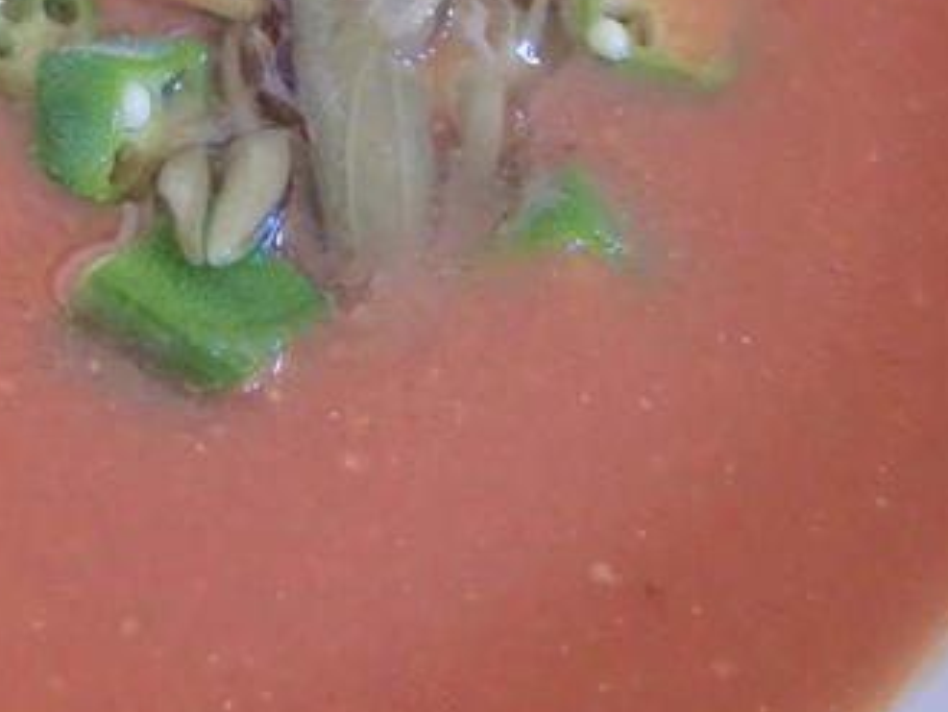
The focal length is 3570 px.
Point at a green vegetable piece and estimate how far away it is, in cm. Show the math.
Location: (197, 309)
Opposite edges: (73, 295), (312, 324)
Span in the image = sqrt((312 - 73)**2 + (324 - 295)**2) = 241 px
Actual span ~ 2.0 cm
Depth = focal length * actual span / span in the image = 3570 * 2.0 / 241 = 29.6 cm
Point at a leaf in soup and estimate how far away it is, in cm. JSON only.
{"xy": [352, 82], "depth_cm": 30.6}
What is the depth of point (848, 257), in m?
0.30
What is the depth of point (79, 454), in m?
0.29
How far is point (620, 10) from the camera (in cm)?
30.8
